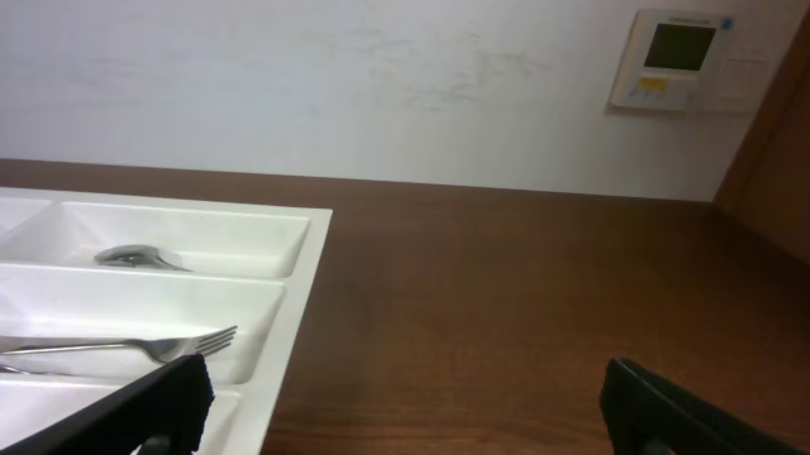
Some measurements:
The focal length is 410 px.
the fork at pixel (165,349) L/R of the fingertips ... left
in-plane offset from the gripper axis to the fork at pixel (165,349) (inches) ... left: 7.0, down: 5.5
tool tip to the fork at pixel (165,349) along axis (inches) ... 6.6
